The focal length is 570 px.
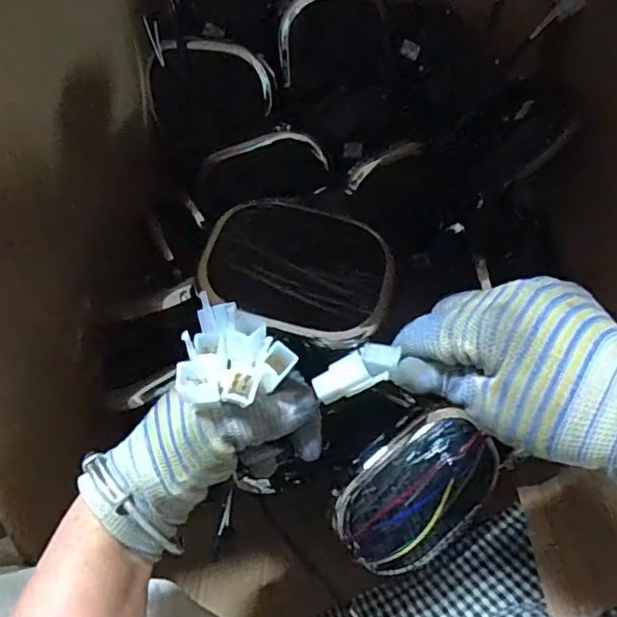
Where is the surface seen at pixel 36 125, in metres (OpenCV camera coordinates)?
(-0.183, -0.123, 0.384)

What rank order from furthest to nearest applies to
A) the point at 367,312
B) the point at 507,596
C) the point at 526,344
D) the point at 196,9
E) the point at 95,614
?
the point at 196,9 > the point at 507,596 > the point at 367,312 > the point at 95,614 > the point at 526,344

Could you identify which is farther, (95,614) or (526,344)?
(95,614)

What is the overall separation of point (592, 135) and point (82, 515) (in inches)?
19.57

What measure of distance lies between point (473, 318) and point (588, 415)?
61 millimetres

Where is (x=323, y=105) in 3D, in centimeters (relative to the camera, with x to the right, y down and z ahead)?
(1.6, -21.4, 59.9)

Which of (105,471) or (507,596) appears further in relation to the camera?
(507,596)

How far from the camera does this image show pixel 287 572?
488mm

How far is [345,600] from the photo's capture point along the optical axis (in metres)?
0.470

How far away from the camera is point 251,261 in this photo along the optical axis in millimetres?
423

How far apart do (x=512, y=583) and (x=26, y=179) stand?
0.477 m

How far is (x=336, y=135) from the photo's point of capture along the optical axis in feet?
1.995

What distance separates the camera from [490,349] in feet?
0.812

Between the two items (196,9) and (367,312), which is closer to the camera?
(367,312)

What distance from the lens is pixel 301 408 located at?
0.291 meters

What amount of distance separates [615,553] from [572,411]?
0.260m

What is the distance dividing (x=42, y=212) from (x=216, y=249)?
12.1 centimetres

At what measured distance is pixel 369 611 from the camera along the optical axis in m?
0.467

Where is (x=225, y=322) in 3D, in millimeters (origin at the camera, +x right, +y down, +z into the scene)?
(-42, 7, 290)

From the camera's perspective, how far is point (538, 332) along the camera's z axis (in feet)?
0.794

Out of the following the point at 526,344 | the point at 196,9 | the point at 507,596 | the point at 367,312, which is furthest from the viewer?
the point at 196,9

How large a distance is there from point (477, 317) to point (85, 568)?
0.217m

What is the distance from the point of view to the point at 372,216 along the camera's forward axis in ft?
2.147
